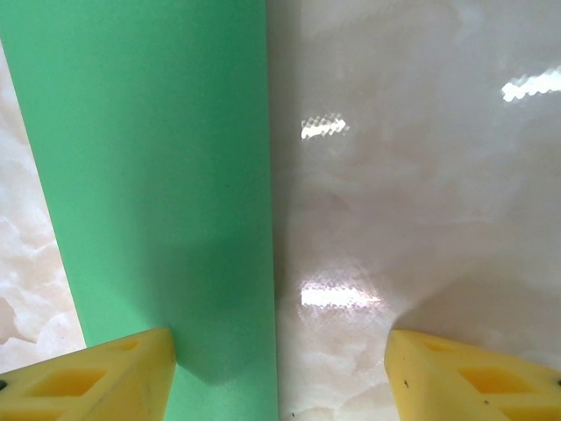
Operator: What lateral and vertical jog brings the TCP onto the line toward the green sheet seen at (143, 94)? [centimeters]
Robot: left: 3.3, then up: 6.3
Operator: From the fingertips, how far forward (along the gripper axis) is the green sheet? [centimeters]
Robot: 1.7
